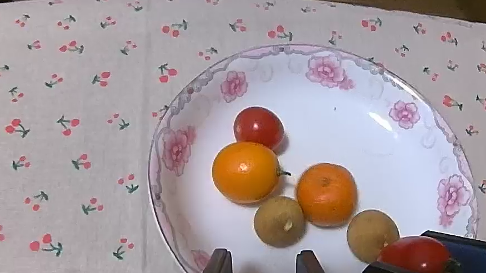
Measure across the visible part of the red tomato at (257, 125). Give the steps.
Actual size ~ 2.8 cm
Opposite edges: (235, 121), (283, 131)
Size in pixels = sqrt((283 - 235)**2 + (131 - 121)**2) = 49 px
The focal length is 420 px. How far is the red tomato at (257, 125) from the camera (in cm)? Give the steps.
Distance = focal length * actual size / size in pixels = 420 * 2.8 / 49 = 24.0 cm
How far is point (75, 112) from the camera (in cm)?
25.2
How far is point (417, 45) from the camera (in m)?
0.34
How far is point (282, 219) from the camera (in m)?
0.21
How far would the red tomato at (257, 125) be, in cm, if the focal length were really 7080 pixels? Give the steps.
Distance = focal length * actual size / size in pixels = 7080 * 2.8 / 49 = 404.6 cm
